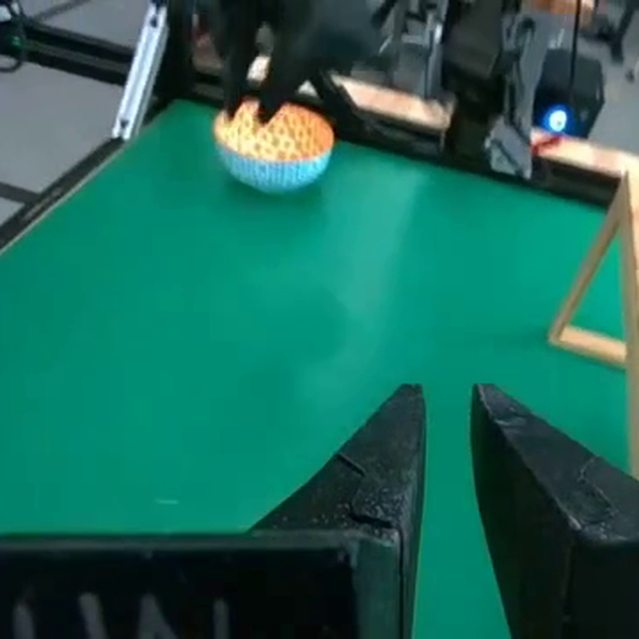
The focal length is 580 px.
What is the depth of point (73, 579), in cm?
3.5
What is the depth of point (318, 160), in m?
0.587
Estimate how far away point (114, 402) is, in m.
0.394
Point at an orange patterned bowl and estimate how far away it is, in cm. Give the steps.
Location: (276, 153)
Edges: (217, 143), (328, 153)
Span in pixels = sqrt((328 - 217)^2 + (153 - 143)^2) = 111 px
Physical span ≈ 10.8 cm
Depth = focal length * physical span / span in pixels = 580 * 10.8 / 111 = 56.4 cm
